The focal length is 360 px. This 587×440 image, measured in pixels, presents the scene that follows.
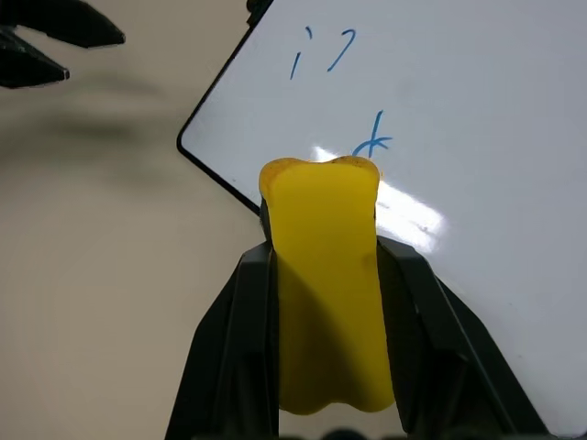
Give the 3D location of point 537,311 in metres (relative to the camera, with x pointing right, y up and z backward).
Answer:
(0.104, -0.038, -0.150)

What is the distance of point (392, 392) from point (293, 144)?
0.522 feet

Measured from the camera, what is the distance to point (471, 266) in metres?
0.16

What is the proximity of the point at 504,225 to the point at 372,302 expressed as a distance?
0.11m

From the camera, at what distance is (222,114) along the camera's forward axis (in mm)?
248

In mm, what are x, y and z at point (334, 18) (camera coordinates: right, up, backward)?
(29, 127, -226)

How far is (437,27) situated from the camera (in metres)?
0.20

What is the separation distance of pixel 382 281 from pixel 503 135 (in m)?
0.12

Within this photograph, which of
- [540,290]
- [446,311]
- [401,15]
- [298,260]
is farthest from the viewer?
[401,15]

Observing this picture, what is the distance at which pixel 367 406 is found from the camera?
0.09 metres

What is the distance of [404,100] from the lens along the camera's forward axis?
195mm

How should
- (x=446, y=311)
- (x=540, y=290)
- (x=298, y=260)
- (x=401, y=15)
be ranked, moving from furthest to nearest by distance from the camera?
(x=401, y=15) > (x=540, y=290) > (x=298, y=260) > (x=446, y=311)

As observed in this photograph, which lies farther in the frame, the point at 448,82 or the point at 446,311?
the point at 448,82

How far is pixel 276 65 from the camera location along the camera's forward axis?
0.24 metres

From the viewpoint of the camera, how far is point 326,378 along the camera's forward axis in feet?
0.28

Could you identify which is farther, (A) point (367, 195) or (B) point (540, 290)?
(B) point (540, 290)

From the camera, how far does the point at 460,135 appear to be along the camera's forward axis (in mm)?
179

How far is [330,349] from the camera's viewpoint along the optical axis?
0.09 m

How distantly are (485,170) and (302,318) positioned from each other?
5.15 inches

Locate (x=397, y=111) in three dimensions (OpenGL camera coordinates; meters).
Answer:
(0.059, 0.059, -0.195)

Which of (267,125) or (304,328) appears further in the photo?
(267,125)

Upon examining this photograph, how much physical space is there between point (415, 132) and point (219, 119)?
0.13 m

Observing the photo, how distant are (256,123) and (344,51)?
69 millimetres
